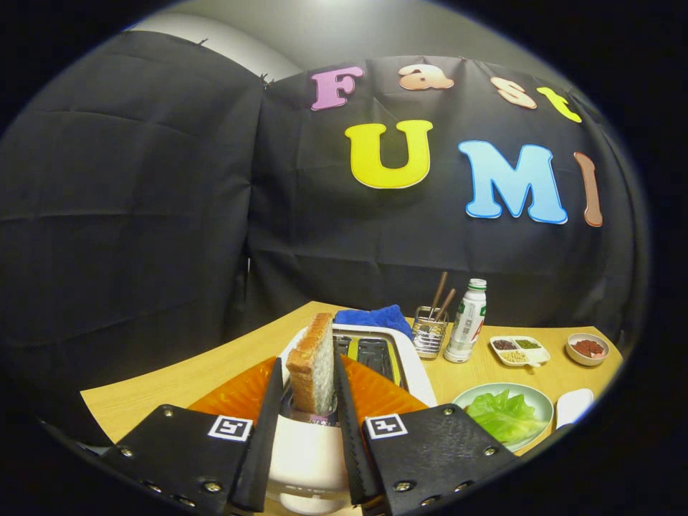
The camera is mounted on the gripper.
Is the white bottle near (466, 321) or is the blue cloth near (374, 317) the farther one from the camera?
blue cloth
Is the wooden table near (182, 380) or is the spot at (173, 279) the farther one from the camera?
spot at (173, 279)
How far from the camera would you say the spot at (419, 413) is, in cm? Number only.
6.4
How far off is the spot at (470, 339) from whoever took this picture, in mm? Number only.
398
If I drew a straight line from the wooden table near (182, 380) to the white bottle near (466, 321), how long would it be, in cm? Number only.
54.1
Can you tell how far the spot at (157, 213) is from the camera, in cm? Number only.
53.8
